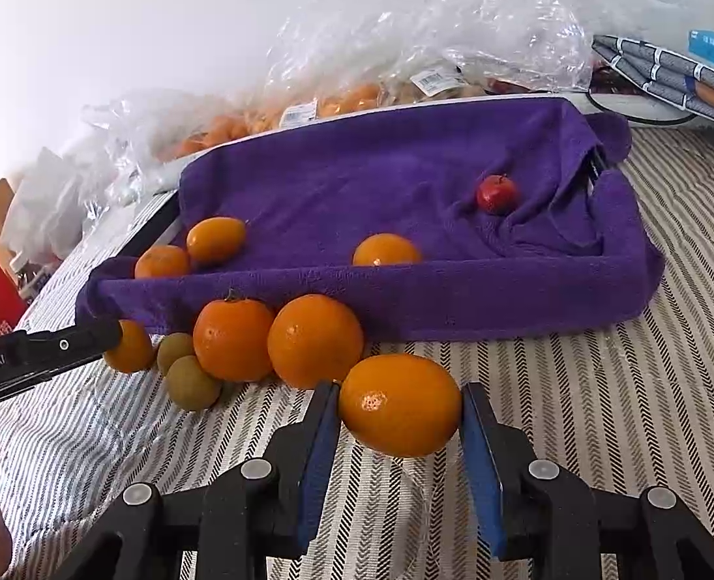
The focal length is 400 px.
Is pixel x=303, y=182 further away from the camera than pixel x=568, y=203? Yes or no?
Yes.
Report the point-to-point distance between pixel x=427, y=281 and pixel x=522, y=164. Use cm. Leave out the unit.
14.8
How far off is pixel x=522, y=164 from whoever took this picture (cm)? Leave out the unit.
24.6
how far away is pixel x=427, y=281 from the camera in this shot
Use cm. Leave out the unit.
15.5
how far away is pixel x=440, y=281 from the camera in this shot
Use cm. Leave out the unit.
15.3
Could you estimate how far pixel x=544, y=320 is from the camera (cm)? Leave out the unit.
14.8
Looking at this photo, what's the depth of pixel x=411, y=558 (cm)? Leave out the unit.
10.8
How far from pixel x=411, y=558 is pixel x=544, y=320 (cm)? Leave out the unit.
10.3
